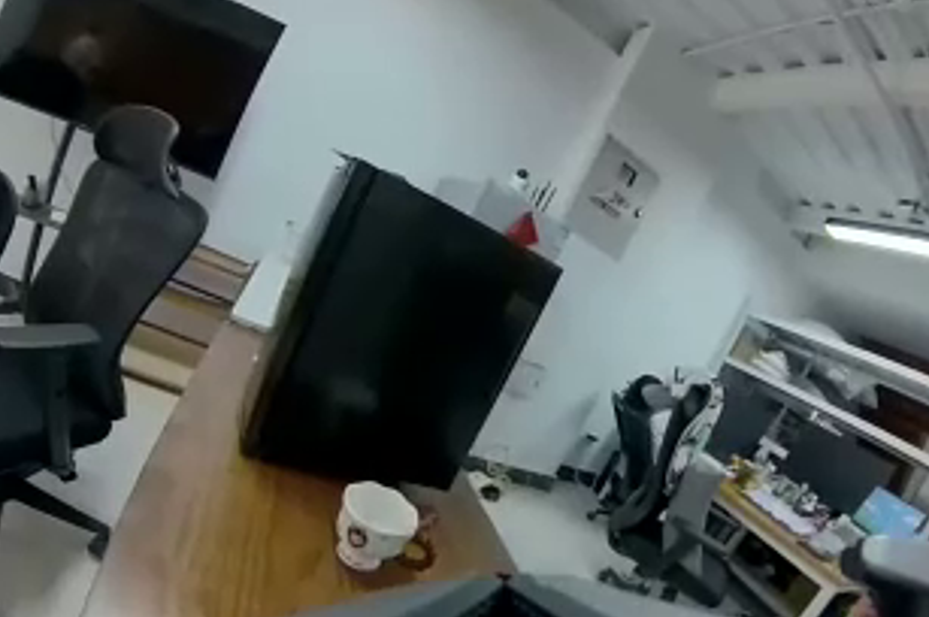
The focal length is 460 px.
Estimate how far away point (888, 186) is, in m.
2.346
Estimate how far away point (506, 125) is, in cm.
232.6
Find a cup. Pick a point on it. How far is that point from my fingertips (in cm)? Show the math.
Where the fingertips would meet: pixel (516, 570), depth: about 11.0 cm
Cup: pixel (379, 530), depth: about 53.5 cm
Forward = object depth - fingertip depth = 53.5 - 11.0 = 42.5 cm
Right of the fingertips: about -13.7 cm
Down from the fingertips: about 15.7 cm
Total distance = sqrt(forward^2 + right^2 + down^2) = sqrt(42.5^2 + (-13.7)^2 + 15.7^2) = 47.3 cm
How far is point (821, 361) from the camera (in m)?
3.484
